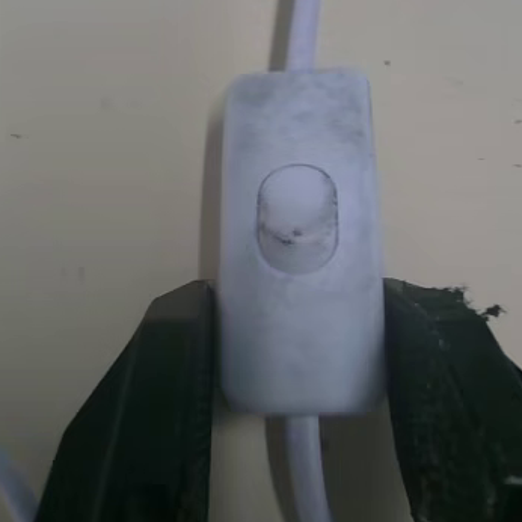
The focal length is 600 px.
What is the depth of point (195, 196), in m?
0.103
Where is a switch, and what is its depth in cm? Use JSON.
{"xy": [299, 243], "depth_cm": 8.9}
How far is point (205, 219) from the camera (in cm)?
10.1
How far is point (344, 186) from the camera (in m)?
0.092
